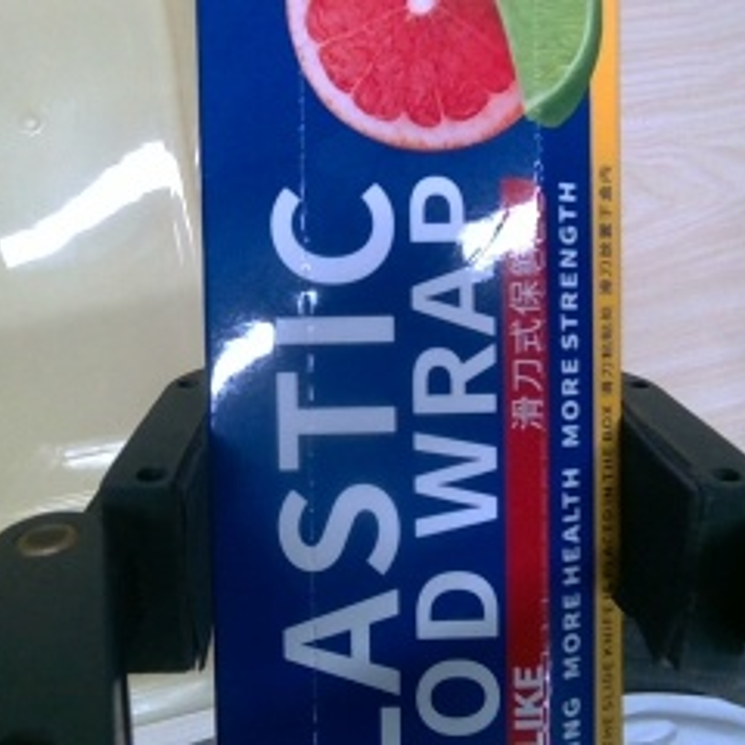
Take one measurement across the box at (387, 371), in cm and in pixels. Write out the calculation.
True size ≈ 5.0 cm
Opposite edges: (211, 373), (618, 369)
Size in pixels = √((618 - 211)² + (373 - 369)²) = 407 px
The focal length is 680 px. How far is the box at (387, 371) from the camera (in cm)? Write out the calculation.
Distance = focal length × true size / size in pixels = 680 × 5.0 / 407 = 8.4 cm
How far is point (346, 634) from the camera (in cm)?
8.3
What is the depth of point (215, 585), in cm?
8.2
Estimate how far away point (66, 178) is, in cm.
30.7
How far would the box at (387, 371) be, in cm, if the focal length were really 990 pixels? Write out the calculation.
Distance = focal length × true size / size in pixels = 990 × 5.0 / 407 = 12.2 cm
